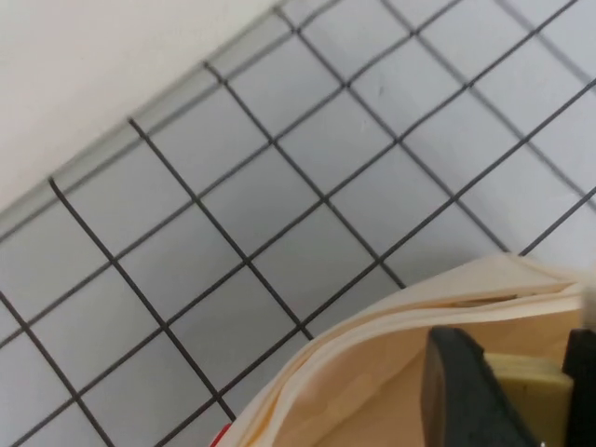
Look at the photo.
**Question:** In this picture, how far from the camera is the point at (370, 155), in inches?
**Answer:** The camera is 12.7 in from the point at (370, 155).

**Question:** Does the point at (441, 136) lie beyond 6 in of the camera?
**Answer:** yes

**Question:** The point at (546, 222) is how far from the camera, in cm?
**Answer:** 31.1 cm or so.

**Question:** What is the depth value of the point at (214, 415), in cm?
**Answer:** Estimated at 28.4 cm.

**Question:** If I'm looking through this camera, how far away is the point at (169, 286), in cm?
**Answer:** Its depth is about 30.2 cm.

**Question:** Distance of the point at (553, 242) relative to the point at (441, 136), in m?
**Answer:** approx 0.084 m

